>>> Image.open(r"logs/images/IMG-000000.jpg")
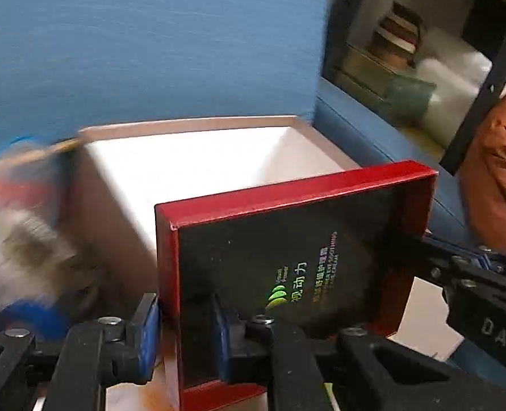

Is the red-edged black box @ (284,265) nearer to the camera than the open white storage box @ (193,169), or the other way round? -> The red-edged black box
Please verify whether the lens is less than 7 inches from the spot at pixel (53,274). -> Nope
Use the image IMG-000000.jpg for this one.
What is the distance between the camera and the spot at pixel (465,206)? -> 17.1 inches
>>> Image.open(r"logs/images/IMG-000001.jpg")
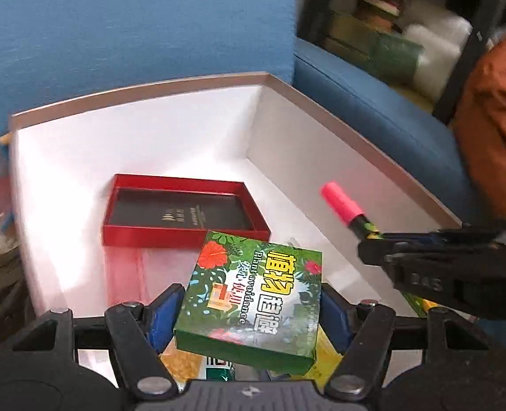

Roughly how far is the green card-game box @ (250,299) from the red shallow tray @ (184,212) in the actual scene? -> 7.2 inches
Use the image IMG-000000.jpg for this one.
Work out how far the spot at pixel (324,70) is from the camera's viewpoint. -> 26.4 inches
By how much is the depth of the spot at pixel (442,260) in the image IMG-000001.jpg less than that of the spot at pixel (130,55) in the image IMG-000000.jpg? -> 8.9 inches
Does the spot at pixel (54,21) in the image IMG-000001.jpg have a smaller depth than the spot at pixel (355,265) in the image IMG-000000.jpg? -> Nope
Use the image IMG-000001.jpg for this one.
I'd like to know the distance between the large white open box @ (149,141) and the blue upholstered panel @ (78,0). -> 6.1 inches
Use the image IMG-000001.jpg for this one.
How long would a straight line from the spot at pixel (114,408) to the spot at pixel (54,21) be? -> 11.4 inches
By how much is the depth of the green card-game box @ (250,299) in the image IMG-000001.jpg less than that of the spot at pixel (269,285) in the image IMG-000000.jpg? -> 1.0 inches
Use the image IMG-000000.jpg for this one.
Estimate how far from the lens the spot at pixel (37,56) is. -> 11.7 inches
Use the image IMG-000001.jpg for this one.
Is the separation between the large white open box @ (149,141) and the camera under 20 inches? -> Yep
